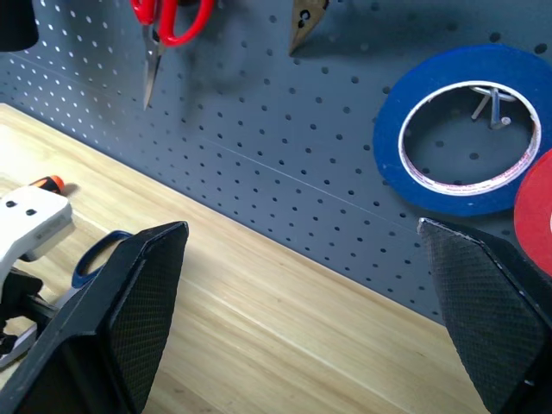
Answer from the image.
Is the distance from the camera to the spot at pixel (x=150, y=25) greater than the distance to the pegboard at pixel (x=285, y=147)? No
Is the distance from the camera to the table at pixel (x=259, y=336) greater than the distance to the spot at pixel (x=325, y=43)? Yes
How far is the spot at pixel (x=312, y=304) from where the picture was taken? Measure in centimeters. From the viewpoint of this photo, the spot at pixel (x=312, y=304) is 34.9 cm away.
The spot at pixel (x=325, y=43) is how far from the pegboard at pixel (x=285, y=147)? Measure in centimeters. The straight-line distance between the pegboard at pixel (x=285, y=147) and the spot at pixel (x=325, y=43) is 10.2 cm.
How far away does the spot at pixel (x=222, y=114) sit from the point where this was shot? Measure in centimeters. The spot at pixel (x=222, y=114) appears at a camera distance of 32.8 cm.
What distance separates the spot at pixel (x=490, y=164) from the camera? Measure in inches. Measured from the camera, the spot at pixel (x=490, y=164) is 8.8 in away.
